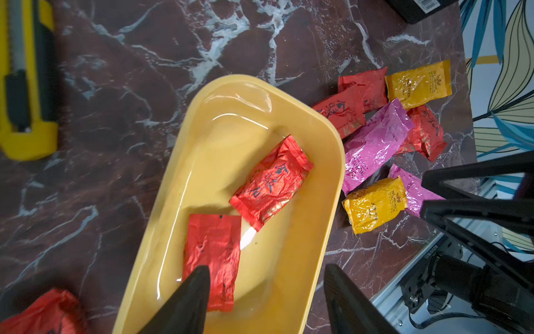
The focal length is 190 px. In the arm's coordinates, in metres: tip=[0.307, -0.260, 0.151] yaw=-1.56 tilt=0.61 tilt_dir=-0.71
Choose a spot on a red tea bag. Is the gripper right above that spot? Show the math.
Red tea bag: pixel (212, 249)
Going straight down, the gripper lands at: (221, 214)
Error right in the image ≈ -0.010 m
Error up in the image ≈ -0.030 m
Image right, in the arm's axes = (cos(yaw), sin(yaw)) = (cos(-1.56), sin(-1.56)) = (0.011, -1.000)
Image up, in the arm's axes = (-sin(yaw), cos(yaw)) = (1.000, 0.011)
Move = error right × image right + error up × image up = -0.010 × (0.011, -1.000) + (-0.030) × (1.000, 0.011) = (-0.030, 0.010) m
Target = tip + move = (0.307, -0.260) + (-0.030, 0.010) = (0.277, -0.250) m
Distance to move = √((-0.030)² + 0.010²) = 0.032 m
Lined up (within 0.02 m)? 0.032 ≥ 0.02, so no
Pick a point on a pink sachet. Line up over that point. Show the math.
Pink sachet: pixel (375, 142)
Going straight down, the gripper lands at: (221, 214)
Error right in the image ≈ 0.205 m
Error up in the image ≈ 0.078 m
Image right, in the arm's axes = (cos(yaw), sin(yaw)) = (cos(-1.56), sin(-1.56)) = (0.011, -1.000)
Image up, in the arm's axes = (-sin(yaw), cos(yaw)) = (1.000, 0.011)
Move = error right × image right + error up × image up = 0.205 × (0.011, -1.000) + 0.078 × (1.000, 0.011) = (0.080, -0.204) m
Target = tip + move = (0.307, -0.260) + (0.080, -0.204) = (0.387, -0.464) m
Distance to move = √(0.080² + (-0.204)²) = 0.219 m
Lined up to begin with (within 0.02 m)? 0.219 ≥ 0.02, so no
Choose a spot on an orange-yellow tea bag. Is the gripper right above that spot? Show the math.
Orange-yellow tea bag: pixel (421, 85)
Going straight down, the gripper lands at: (221, 214)
Error right in the image ≈ 0.314 m
Error up in the image ≈ 0.166 m
Image right, in the arm's axes = (cos(yaw), sin(yaw)) = (cos(-1.56), sin(-1.56)) = (0.011, -1.000)
Image up, in the arm's axes = (-sin(yaw), cos(yaw)) = (1.000, 0.011)
Move = error right × image right + error up × image up = 0.314 × (0.011, -1.000) + 0.166 × (1.000, 0.011) = (0.169, -0.312) m
Target = tip + move = (0.307, -0.260) + (0.169, -0.312) = (0.476, -0.572) m
Distance to move = √(0.169² + (-0.312)²) = 0.355 m
Lined up (within 0.02 m)? 0.355 ≥ 0.02, so no
